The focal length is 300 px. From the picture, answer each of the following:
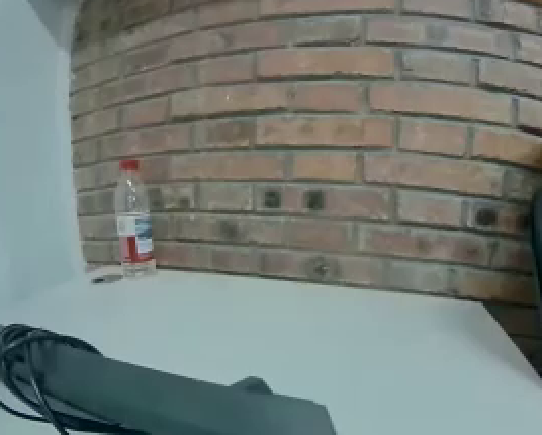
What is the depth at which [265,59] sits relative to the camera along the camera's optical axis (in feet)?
1.798

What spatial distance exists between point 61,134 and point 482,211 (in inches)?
35.06

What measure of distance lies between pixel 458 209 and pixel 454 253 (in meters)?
0.075

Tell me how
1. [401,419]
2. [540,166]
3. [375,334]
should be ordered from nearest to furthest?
[401,419] → [375,334] → [540,166]

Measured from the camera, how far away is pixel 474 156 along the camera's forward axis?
1.475 feet

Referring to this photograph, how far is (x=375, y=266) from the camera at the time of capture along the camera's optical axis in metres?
0.509

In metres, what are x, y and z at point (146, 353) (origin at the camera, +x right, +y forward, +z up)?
(-0.139, 0.300, -0.140)

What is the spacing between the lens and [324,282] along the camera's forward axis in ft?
1.769

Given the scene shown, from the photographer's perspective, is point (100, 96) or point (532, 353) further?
point (100, 96)

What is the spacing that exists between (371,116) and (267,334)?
38.1 cm

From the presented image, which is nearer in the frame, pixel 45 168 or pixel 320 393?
pixel 320 393

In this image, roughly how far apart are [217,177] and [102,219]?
1.046 feet

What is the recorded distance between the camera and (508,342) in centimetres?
30.2

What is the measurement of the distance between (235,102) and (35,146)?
0.464 m

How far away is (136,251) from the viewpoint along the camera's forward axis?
56.2 centimetres

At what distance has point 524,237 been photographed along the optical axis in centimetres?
42.5

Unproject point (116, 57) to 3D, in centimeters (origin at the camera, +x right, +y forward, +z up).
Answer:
(-33.4, 64.9, 36.4)

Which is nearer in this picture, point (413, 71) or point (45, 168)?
point (413, 71)

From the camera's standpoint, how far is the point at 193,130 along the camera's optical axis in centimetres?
60.0

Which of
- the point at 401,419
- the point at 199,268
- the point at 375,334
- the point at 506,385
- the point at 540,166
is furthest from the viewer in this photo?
the point at 199,268

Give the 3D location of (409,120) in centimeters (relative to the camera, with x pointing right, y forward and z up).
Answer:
(21.7, 48.0, 16.5)

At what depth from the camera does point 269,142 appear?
55.5 cm

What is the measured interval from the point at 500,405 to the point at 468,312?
0.243 metres
